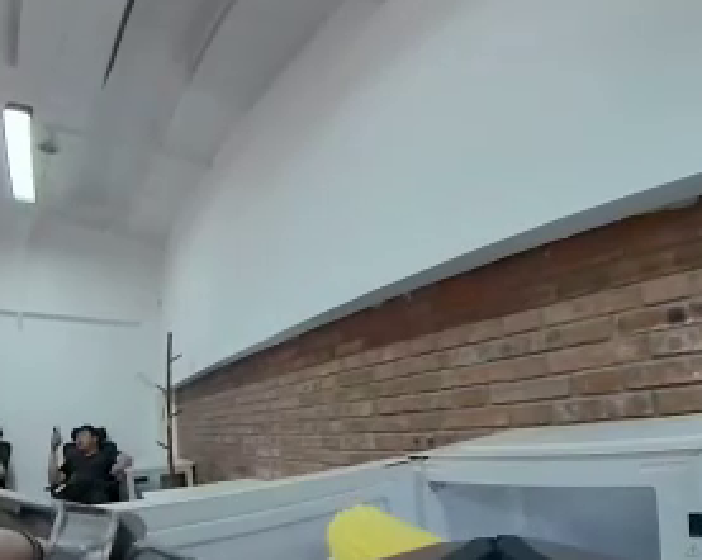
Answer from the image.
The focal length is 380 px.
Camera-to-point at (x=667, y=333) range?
0.58 metres.
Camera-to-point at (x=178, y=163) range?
I'd say 3.43 metres.
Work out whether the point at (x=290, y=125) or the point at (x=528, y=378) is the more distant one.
The point at (x=290, y=125) is deeper.
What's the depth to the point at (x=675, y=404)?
I'd estimate 0.53 metres.
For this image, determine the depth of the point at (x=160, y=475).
Estimated at 3.31 metres.
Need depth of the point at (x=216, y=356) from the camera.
2.43 metres, roughly.
